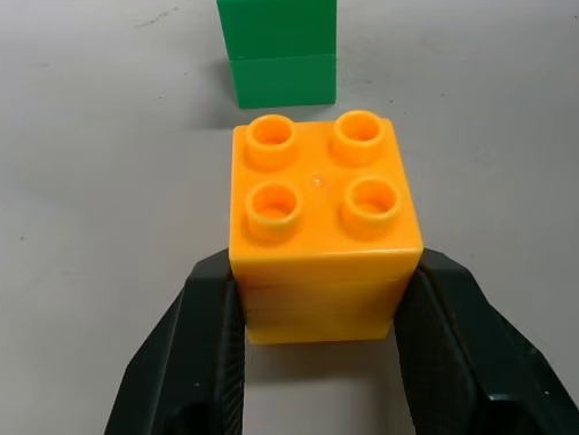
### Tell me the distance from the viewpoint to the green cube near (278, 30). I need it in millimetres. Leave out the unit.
120

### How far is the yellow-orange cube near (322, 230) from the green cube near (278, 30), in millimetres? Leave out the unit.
69

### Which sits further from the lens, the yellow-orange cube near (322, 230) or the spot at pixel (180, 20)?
spot at pixel (180, 20)

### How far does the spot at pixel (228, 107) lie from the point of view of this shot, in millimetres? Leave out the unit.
140

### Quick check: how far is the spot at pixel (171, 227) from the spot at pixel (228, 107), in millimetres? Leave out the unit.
47

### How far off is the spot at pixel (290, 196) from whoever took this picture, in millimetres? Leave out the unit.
77

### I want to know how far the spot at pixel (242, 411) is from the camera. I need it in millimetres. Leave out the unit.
85

